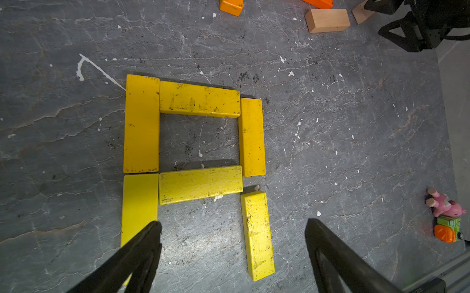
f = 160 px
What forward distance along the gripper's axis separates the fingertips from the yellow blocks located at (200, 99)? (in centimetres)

12.0 centimetres

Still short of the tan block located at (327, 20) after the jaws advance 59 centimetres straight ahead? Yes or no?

no

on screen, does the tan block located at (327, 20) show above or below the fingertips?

above

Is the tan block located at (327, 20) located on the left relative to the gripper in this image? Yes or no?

no

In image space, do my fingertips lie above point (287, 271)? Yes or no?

yes

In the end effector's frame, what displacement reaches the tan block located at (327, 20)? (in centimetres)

right: 15.7 centimetres, up: 13.3 centimetres, forward: 26.6 centimetres

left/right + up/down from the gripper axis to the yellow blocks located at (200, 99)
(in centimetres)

left: 3.8 centimetres, up: 4.4 centimetres

